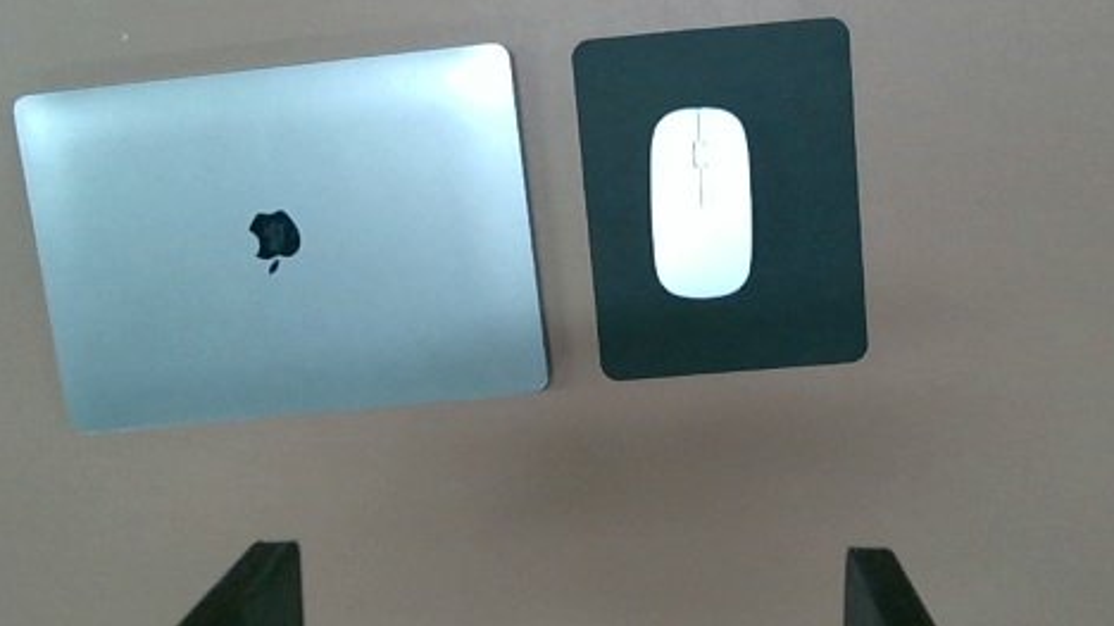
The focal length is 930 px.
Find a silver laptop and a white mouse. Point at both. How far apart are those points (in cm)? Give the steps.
Silver laptop: at (284, 239), depth ≈ 55.5 cm
White mouse: at (703, 196), depth ≈ 55.2 cm
Difference in the image plane ≈ 25.3 cm
Depth difference = 55.5 − 55.2 = 0.3 cm
Distance = √(difference in the image plane² + depth difference²) = √(25.3² + 0.3²) = 25.3 cm
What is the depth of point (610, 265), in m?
0.560
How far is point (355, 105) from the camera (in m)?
0.543
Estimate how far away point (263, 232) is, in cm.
55.5
